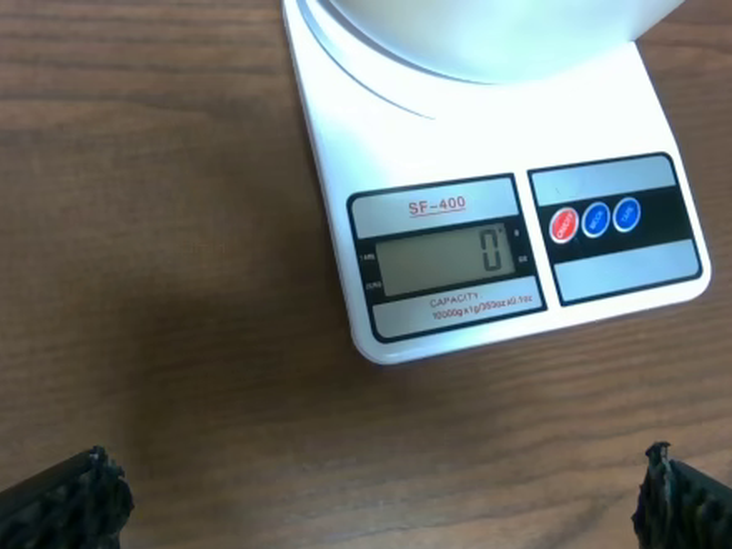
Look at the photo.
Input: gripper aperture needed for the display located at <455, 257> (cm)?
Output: 1.9 centimeters
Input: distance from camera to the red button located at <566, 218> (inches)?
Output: 8.4 inches
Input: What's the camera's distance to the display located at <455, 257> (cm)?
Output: 20.1 centimeters
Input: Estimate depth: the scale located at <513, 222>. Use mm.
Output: 208 millimeters
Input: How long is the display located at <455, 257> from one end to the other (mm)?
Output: 51 millimeters
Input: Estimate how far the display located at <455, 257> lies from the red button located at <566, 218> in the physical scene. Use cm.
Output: 5.0 centimeters
